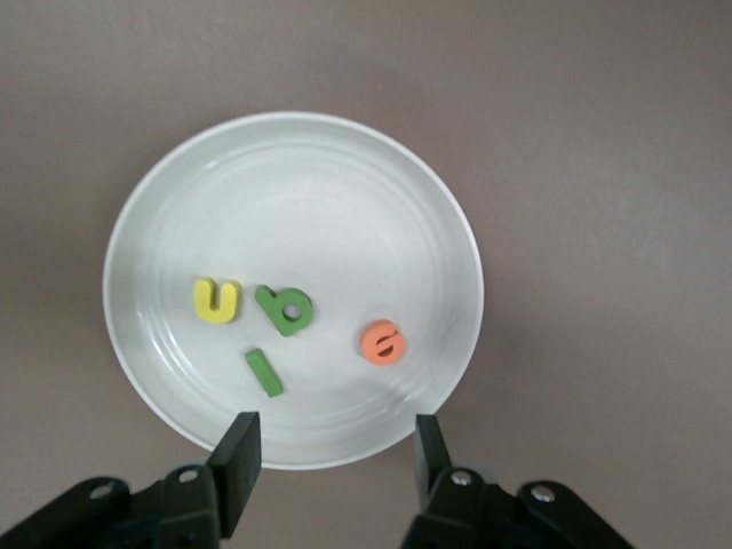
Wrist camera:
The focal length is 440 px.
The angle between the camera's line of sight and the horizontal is 75 degrees.
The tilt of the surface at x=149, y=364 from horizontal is 38 degrees.
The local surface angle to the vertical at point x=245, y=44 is 90 degrees.
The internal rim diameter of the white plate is 19cm.
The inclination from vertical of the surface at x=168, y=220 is 62 degrees.
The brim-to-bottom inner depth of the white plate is 2cm.
